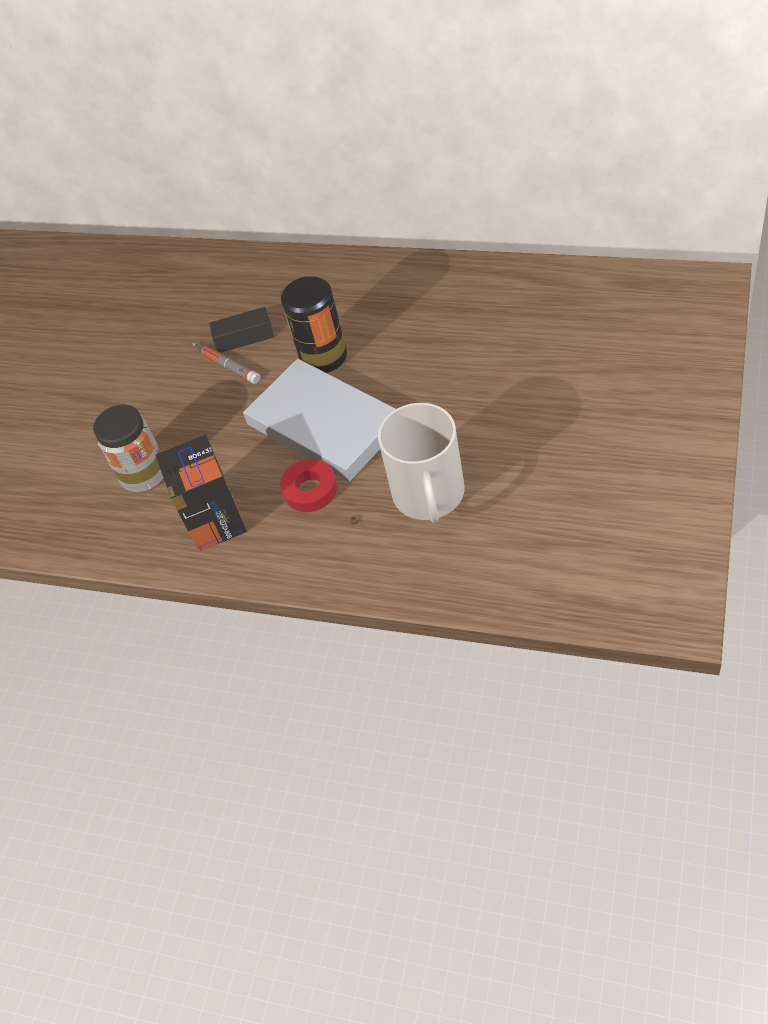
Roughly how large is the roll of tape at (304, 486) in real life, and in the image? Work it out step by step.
Physical span ≈ 6.6 cm
Edges: (283, 494), (334, 476)
Span in the image = sqrt((334 - 283)^2 + (494 - 476)^2) = 54 px
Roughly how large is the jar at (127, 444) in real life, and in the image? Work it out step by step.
Physical span ≈ 11.5 cm
Edges: (109, 408), (149, 488)
Span in the image = sqrt((149 - 109)^2 + (488 - 408)^2) = 89 px
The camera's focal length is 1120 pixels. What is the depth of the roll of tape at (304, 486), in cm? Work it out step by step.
Depth = focal length * physical span / span in the image = 1120 * 6.6 / 54 = 136.9 cm
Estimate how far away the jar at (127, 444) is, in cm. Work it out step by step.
Depth = focal length * physical span / span in the image = 1120 * 11.5 / 89 = 144.7 cm
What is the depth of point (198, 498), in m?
1.301
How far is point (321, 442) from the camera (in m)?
1.412
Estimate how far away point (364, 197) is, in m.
1.660
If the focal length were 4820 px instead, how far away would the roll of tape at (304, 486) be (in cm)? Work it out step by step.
Depth = focal length * physical span / span in the image = 4820 * 6.6 / 54 = 589.1 cm
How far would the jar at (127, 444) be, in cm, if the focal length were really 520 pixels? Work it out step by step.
Depth = focal length * physical span / span in the image = 520 * 11.5 / 89 = 67.2 cm
